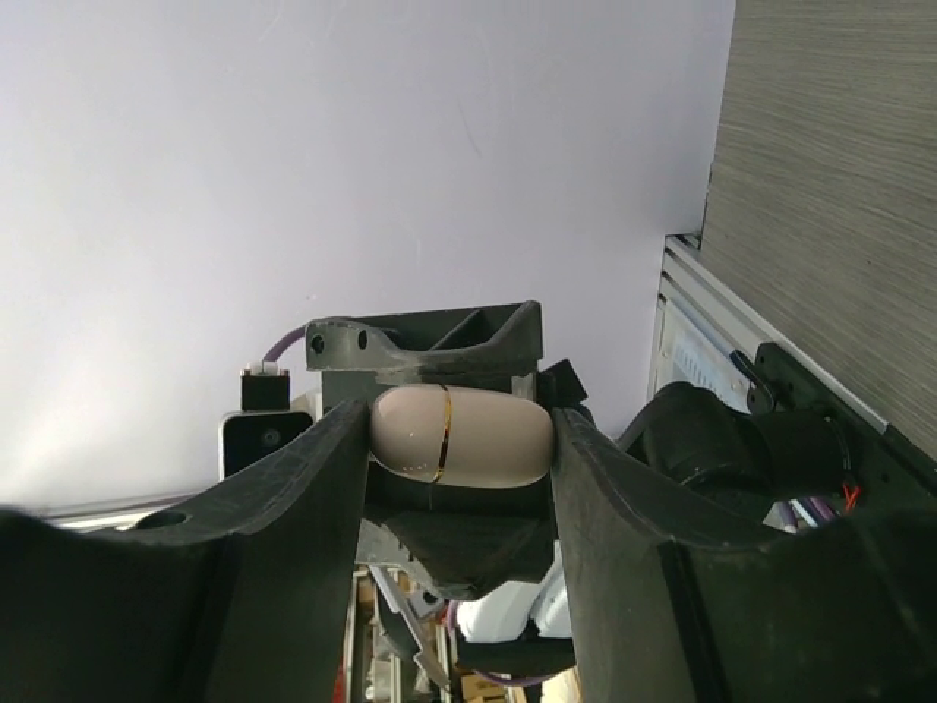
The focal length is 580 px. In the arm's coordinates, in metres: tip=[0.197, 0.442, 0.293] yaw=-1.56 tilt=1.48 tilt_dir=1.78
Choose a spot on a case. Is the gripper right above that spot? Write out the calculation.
Case: pixel (460, 435)
Going straight down, the gripper lands: right of the image
Offset right in the image ≈ 0.011 m (as if seen from straight overhead; perspective puts the point's pixel left of the landing spot)
Offset up in the image ≈ 0.020 m
Image right, in the arm's axes = (cos(yaw), sin(yaw)) = (cos(-1.56), sin(-1.56)) = (0.011, -1.000)
Image up, in the arm's axes = (-sin(yaw), cos(yaw)) = (1.000, 0.011)
Move = offset right × image right + offset up × image up = 0.011 × (0.011, -1.000) + 0.020 × (1.000, 0.011) = (0.020, -0.011) m
Target = tip + move = (0.197, 0.442) + (0.020, -0.011) = (0.217, 0.431) m
Distance to move = √(0.020² + (-0.011)²) = 0.023 m
Lined up (within 0.02 m)? 0.023 ≥ 0.02, so no
